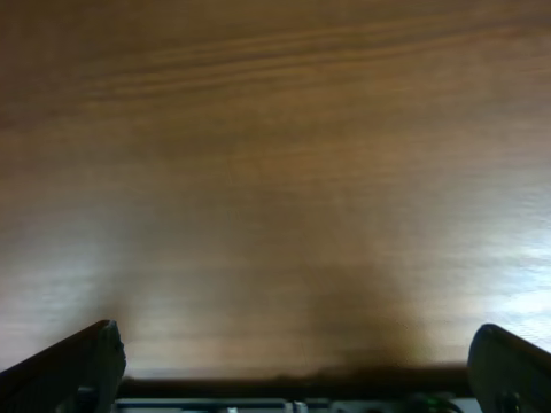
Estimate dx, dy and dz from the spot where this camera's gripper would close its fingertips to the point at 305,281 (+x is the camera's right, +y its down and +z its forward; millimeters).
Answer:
(26, 41, 279)

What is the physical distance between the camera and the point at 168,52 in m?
0.339

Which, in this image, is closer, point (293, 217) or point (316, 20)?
point (316, 20)

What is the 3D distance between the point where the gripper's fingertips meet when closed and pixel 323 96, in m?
0.264

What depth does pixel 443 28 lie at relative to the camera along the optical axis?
288mm

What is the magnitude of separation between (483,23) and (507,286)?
9.07 inches

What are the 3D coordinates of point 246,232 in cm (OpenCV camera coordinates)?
(-2.8, 2.5, 37.2)

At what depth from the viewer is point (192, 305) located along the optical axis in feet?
1.342

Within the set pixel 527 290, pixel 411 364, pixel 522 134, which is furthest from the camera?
pixel 411 364

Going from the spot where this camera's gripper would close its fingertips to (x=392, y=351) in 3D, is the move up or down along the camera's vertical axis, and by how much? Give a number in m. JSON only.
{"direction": "down", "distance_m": 0.114}

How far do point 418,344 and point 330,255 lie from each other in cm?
13.0

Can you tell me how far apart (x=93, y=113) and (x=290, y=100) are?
0.195 meters

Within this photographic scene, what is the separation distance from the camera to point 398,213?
33.5 cm

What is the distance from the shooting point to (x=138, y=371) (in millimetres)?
450

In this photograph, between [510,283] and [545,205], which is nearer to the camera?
[545,205]

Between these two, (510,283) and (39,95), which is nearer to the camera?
(510,283)

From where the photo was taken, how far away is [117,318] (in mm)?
434

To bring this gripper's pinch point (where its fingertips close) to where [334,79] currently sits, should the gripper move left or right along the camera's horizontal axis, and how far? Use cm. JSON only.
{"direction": "right", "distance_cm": 4.6}

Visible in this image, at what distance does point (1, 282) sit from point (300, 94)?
1.355ft

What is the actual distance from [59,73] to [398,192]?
34.1 cm

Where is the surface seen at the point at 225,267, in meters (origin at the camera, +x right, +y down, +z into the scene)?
(-0.051, 0.063, 0.388)

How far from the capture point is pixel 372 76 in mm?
308

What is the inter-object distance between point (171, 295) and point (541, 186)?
0.373 m

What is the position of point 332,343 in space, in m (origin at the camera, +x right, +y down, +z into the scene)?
(0.060, 0.143, 0.387)

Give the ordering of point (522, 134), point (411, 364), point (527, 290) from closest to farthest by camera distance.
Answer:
1. point (522, 134)
2. point (527, 290)
3. point (411, 364)

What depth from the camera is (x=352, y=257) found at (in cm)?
35.6

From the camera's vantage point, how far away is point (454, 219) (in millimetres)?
326
